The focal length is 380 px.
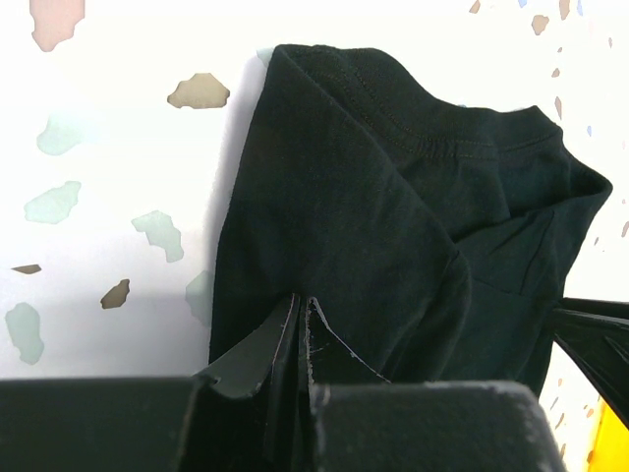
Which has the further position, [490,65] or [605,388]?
[605,388]

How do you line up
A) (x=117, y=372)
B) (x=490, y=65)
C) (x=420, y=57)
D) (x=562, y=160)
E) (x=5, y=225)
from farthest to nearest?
(x=562, y=160) → (x=490, y=65) → (x=420, y=57) → (x=117, y=372) → (x=5, y=225)

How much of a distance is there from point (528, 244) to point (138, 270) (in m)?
0.215

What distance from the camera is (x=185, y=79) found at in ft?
0.377

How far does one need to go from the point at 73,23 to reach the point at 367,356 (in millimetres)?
154

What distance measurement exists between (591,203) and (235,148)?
0.243 m

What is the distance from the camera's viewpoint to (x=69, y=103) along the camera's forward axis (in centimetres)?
10.0

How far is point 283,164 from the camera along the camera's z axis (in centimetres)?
13.1

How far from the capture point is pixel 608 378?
0.716 ft

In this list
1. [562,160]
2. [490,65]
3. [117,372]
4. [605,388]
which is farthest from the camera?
[562,160]

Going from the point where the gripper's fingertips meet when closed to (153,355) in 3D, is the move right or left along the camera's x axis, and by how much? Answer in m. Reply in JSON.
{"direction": "left", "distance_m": 0.047}

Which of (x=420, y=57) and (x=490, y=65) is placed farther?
(x=490, y=65)

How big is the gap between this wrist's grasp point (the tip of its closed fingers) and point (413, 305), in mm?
61

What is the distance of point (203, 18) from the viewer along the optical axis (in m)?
0.114

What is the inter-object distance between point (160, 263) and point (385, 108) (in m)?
0.104

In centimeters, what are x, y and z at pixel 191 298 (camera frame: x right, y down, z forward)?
(-4.4, 2.0, 12.9)

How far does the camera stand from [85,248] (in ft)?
0.355

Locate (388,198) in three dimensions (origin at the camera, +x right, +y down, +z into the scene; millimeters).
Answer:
(28, -17, 157)

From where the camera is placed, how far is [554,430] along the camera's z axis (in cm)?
35.4

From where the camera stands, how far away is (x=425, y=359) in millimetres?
189

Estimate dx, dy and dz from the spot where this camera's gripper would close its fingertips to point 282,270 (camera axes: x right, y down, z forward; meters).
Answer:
(-0.006, -0.013, -0.010)

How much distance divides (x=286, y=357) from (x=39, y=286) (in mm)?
72

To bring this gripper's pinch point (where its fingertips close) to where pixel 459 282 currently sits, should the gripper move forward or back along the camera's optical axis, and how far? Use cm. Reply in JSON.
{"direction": "forward", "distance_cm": 4.6}

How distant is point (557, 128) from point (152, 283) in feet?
0.793

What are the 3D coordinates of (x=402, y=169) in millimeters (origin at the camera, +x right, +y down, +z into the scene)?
(36, -30, 168)

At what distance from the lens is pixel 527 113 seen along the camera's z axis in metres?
0.218

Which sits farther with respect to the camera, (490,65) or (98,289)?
(490,65)
